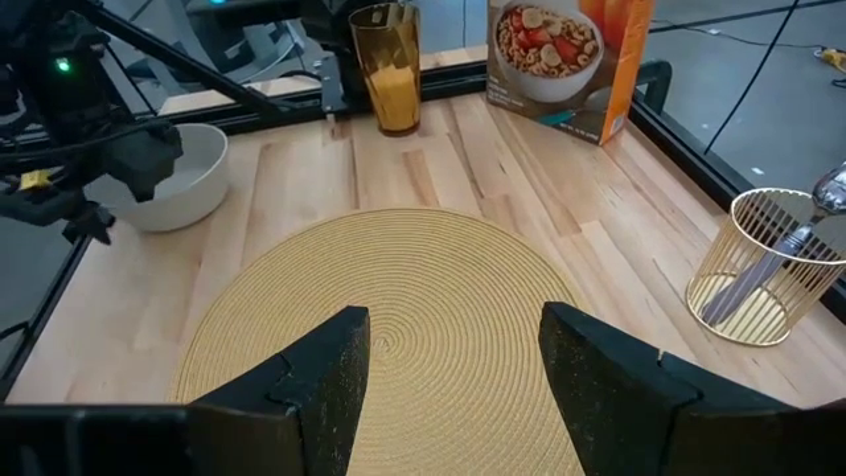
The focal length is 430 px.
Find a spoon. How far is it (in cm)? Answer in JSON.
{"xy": [829, 189], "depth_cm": 31.8}
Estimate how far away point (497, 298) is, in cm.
40.8
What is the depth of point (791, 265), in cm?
29.4
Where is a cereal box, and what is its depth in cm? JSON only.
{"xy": [565, 44], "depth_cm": 51.1}
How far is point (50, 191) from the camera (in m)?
0.39
